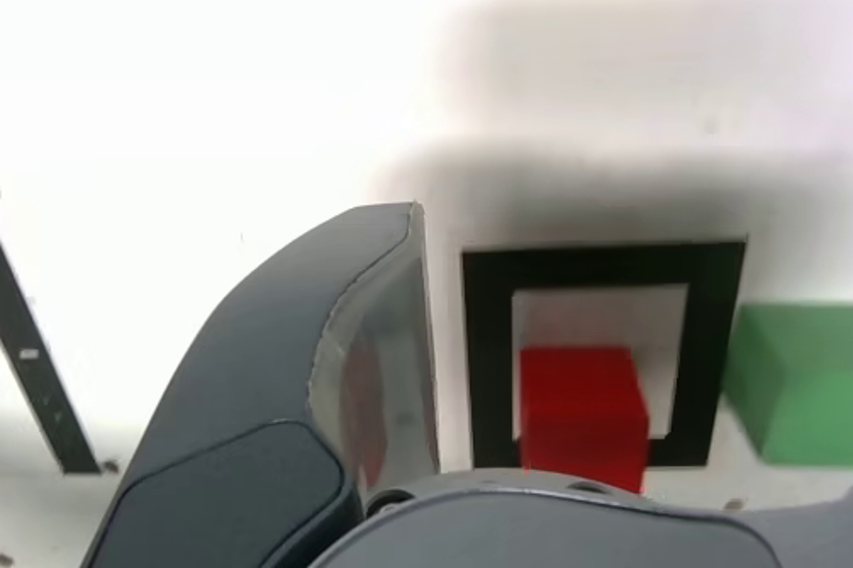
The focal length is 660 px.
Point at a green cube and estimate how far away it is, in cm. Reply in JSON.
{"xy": [813, 380], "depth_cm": 20.2}
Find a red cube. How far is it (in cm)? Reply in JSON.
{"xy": [579, 404], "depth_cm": 22.2}
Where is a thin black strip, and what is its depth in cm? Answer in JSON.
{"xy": [11, 316], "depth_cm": 26.2}
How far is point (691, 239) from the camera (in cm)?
22.5
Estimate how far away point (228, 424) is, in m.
0.08
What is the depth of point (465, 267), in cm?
23.6
